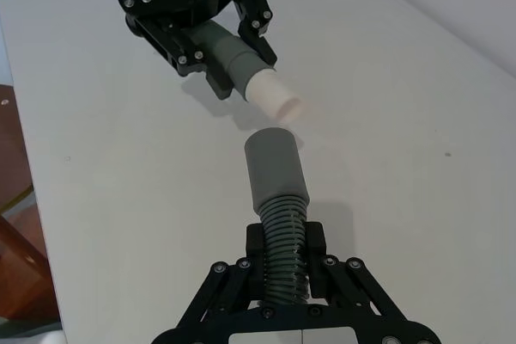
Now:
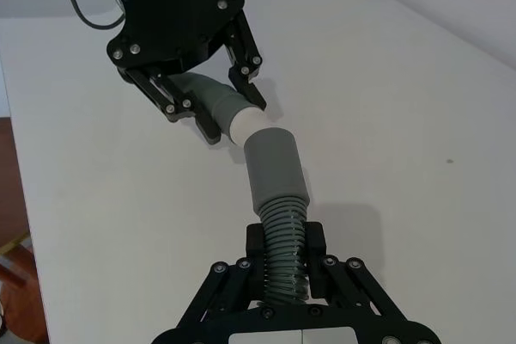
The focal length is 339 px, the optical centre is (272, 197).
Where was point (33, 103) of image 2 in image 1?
[36, 69]
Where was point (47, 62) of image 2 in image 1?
[51, 28]
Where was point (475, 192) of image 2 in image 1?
[471, 184]
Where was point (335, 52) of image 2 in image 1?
[343, 42]
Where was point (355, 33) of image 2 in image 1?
[363, 27]
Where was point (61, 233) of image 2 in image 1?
[66, 199]
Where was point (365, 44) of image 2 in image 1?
[373, 37]
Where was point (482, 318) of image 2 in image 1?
[473, 299]
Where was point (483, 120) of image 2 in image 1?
[482, 118]
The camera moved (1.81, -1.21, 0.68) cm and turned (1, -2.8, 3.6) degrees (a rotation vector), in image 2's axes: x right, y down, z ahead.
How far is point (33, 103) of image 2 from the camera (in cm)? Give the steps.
In image 1: (36, 69)
Lens distortion: small
Without the rotation = (36, 69) rotated by (-1, 2.8, -3.6) degrees = (54, 94)
Parallax in x = 54 − 33 = 21 px
Pixels from centre = 54 − 272 = -218 px
Depth = (focal length × move right − pixels from centre × move ahead) ÷ parallax = (339 × 1.81 − (-218) × 0.68) ÷ 21 = (613.59 − (-148.24)) ÷ 21 = 761.83 ÷ 21 = 36.3 cm
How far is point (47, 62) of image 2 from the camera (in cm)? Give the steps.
In image 1: (51, 28)
Lens distortion: small
Without the rotation = (51, 28) rotated by (-1, 2.8, -3.6) degrees = (66, 53)
Parallax in x = 66 − 47 = 19 px
Pixels from centre = 66 − 272 = -206 px
Depth = (focal length × move right − pixels from centre × move ahead) ÷ parallax = (339 × 1.81 − (-206) × 0.68) ÷ 19 = (613.59 − (-140.08)) ÷ 19 = 753.67 ÷ 19 = 39.7 cm
